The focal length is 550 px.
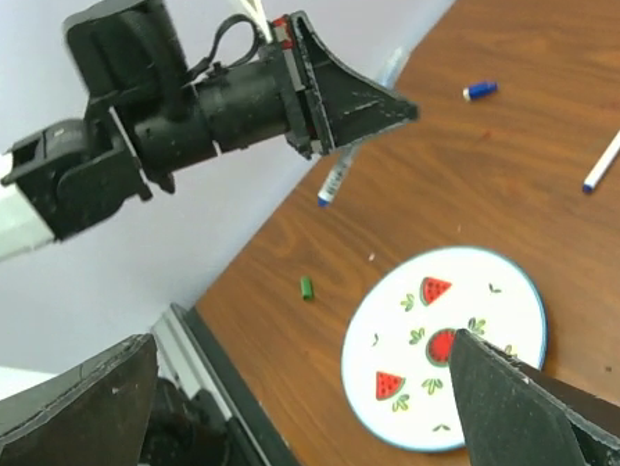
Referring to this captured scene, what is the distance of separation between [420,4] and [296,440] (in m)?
0.658

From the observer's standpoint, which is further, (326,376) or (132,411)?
(326,376)

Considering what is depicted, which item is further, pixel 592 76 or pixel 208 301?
pixel 208 301

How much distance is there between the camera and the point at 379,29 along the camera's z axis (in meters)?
0.833

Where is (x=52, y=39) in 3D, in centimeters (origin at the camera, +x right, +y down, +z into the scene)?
(-29.5, -22.0, 63.5)

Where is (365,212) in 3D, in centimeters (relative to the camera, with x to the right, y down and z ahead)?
(7.0, -2.5, 70.0)

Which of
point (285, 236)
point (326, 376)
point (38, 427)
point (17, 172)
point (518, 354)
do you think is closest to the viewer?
point (38, 427)

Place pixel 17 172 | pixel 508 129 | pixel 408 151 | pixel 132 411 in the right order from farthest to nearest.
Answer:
pixel 408 151 → pixel 508 129 → pixel 17 172 → pixel 132 411

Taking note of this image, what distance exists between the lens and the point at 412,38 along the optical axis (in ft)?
2.795

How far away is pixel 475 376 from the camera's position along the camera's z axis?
0.409 ft

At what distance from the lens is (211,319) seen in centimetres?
77.5

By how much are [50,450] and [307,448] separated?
0.507 meters

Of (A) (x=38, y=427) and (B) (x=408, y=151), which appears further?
(B) (x=408, y=151)

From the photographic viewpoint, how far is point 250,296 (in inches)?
29.62

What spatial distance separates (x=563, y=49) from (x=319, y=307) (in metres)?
0.413

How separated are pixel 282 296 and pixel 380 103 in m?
0.349

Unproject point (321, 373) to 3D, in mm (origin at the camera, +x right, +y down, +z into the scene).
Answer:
(12, 157, 598)

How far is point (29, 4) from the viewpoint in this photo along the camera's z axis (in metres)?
0.613

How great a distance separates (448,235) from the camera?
59.7cm

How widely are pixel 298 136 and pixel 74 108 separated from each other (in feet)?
1.305

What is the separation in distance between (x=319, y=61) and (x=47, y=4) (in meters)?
0.394

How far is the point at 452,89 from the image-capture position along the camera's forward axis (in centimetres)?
72.8

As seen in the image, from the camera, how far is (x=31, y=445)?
7.9cm
